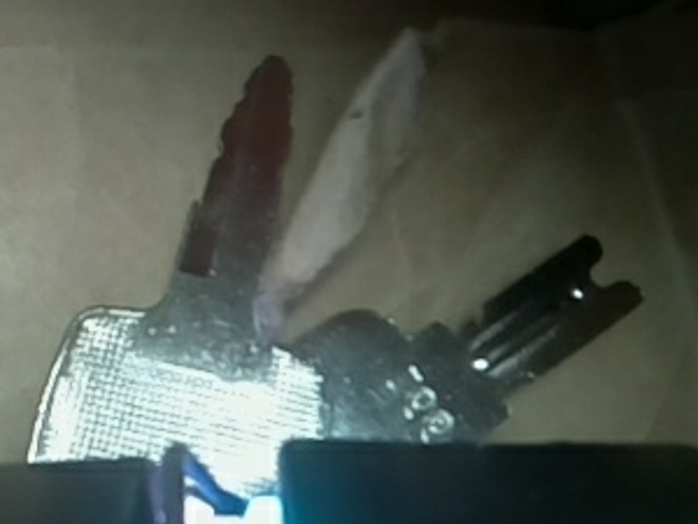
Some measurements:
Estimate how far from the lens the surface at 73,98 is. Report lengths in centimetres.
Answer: 7.0 cm
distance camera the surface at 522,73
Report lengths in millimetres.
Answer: 91 mm
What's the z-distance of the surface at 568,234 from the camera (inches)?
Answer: 3.5 in
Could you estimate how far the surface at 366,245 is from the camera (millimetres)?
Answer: 79 mm
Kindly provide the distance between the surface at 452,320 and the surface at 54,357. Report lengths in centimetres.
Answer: 4.0 cm
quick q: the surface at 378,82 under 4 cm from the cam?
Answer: no
